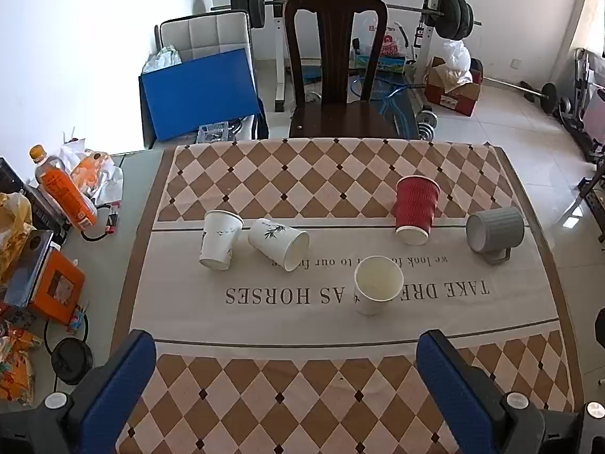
Swiping on a touchscreen showing this image from the white cup at (282, 243) straight over to the red cup at (418, 193), would the swipe go right or left?
[A] right [B] left
Answer: A
Suppose wrapping paper unrolled sideways across the frame reached the red cup at (418, 193) first and the white cup at (282, 243) second. Which edge, left or right, did it start at?
[A] left [B] right
Answer: B
